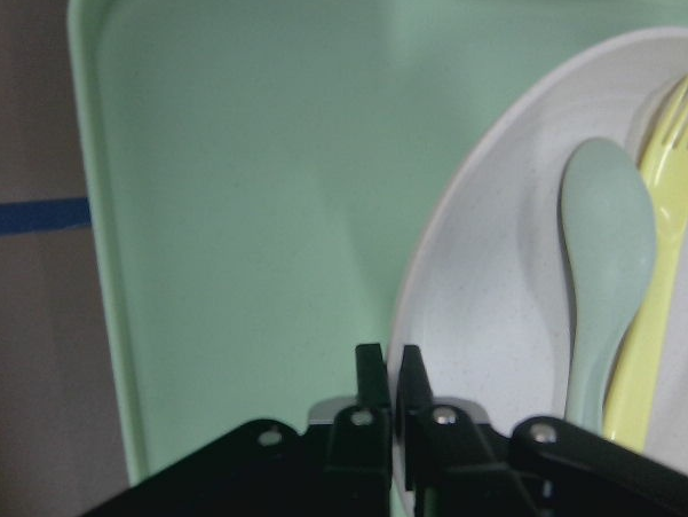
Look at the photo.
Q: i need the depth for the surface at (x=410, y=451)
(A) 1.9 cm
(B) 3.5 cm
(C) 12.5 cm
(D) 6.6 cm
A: (C)
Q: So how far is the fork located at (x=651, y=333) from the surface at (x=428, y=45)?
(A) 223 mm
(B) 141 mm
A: (B)
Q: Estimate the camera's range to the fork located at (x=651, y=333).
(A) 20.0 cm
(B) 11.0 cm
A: (A)
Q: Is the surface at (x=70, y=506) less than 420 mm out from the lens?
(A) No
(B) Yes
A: (B)
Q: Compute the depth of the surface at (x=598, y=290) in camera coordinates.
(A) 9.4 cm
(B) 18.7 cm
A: (B)
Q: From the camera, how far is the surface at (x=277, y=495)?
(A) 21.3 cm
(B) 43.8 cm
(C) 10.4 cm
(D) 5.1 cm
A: (C)
